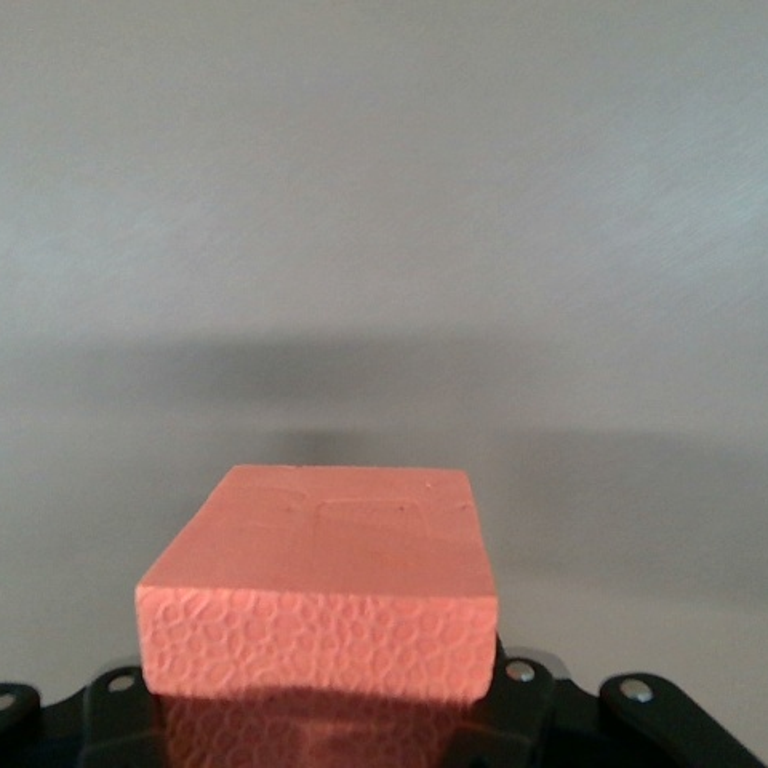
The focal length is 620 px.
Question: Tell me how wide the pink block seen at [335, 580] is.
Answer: 5.7 centimetres

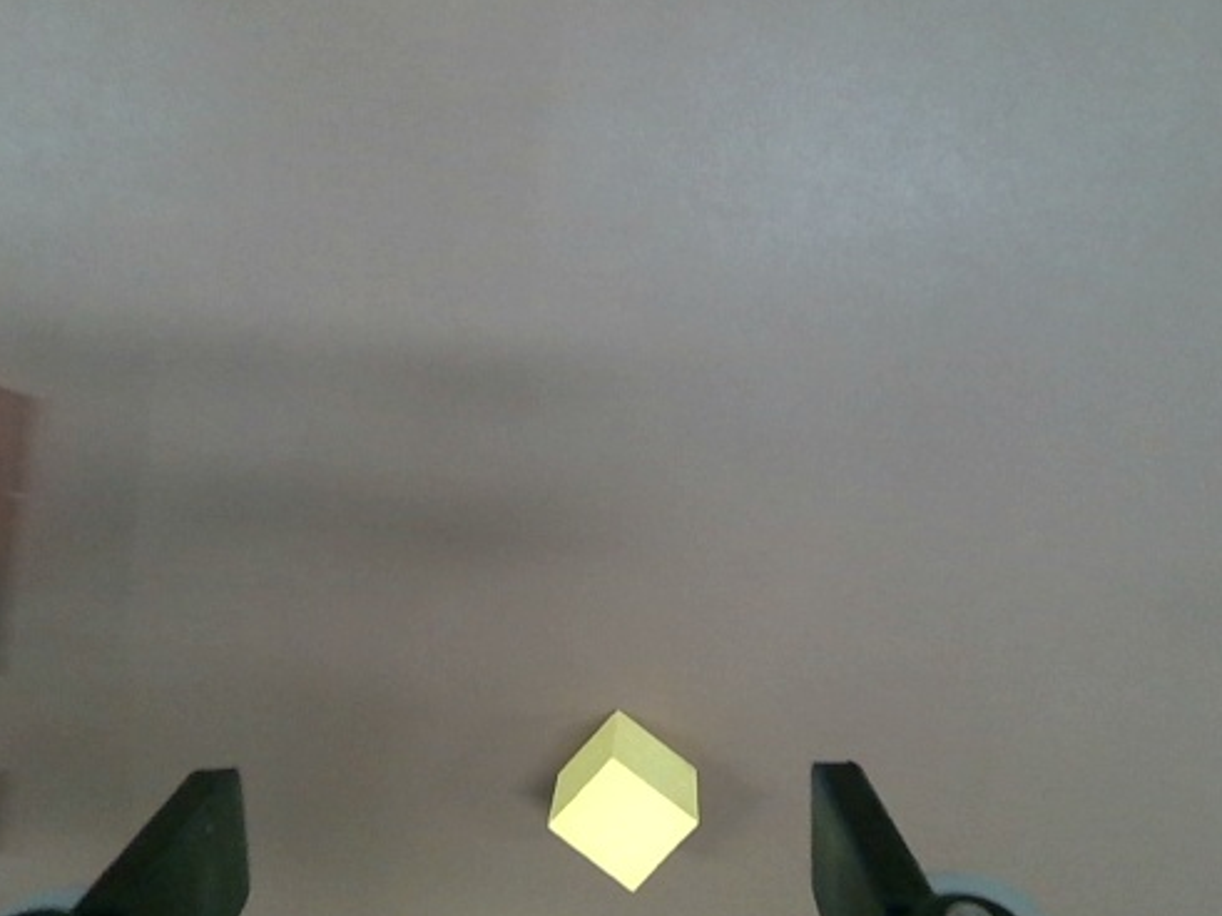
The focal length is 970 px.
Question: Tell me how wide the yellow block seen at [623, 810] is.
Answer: 7.8 centimetres

